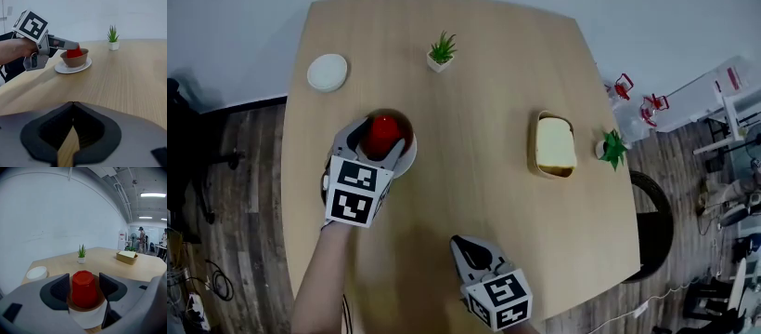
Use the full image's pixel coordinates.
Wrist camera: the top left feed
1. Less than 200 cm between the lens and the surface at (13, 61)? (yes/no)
Yes
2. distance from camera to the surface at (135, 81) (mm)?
~210 mm
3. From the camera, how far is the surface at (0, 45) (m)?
~0.129 m
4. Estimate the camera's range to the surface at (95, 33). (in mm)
~707 mm
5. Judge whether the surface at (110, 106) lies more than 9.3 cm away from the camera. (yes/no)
Yes
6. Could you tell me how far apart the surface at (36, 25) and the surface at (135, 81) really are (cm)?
~28.7 cm
